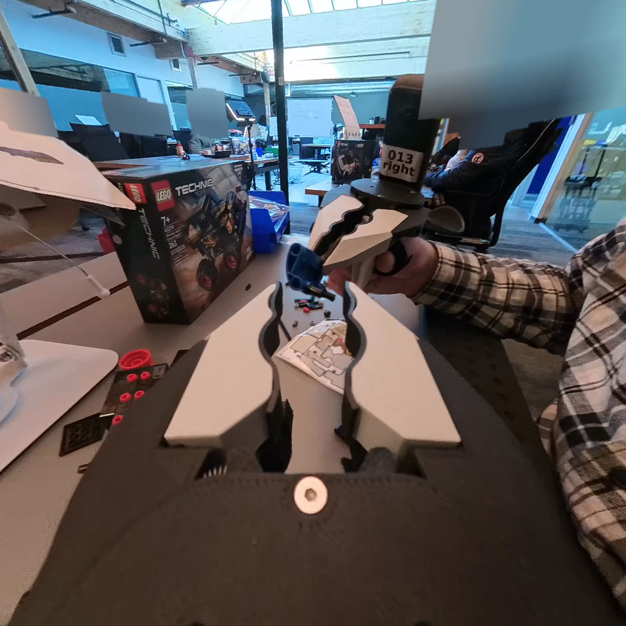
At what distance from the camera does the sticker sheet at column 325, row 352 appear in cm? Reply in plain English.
The camera's distance to the sticker sheet at column 325, row 352 comes out to 32.7 cm.

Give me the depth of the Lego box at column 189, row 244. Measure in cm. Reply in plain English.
In this image, the depth of the Lego box at column 189, row 244 is roughly 35.5 cm.

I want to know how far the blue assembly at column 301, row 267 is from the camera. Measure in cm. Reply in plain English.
The blue assembly at column 301, row 267 lies at roughly 14.4 cm from the camera.

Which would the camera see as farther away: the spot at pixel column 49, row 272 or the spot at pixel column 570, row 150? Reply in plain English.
Of the two, the spot at pixel column 49, row 272 and the spot at pixel column 570, row 150, the farther is the spot at pixel column 570, row 150.

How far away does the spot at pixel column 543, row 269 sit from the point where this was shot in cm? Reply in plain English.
From the viewpoint of this photo, the spot at pixel column 543, row 269 is 33.1 cm away.

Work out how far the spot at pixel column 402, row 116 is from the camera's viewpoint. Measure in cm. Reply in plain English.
Relative to the camera, the spot at pixel column 402, row 116 sits at a depth of 21.9 cm.

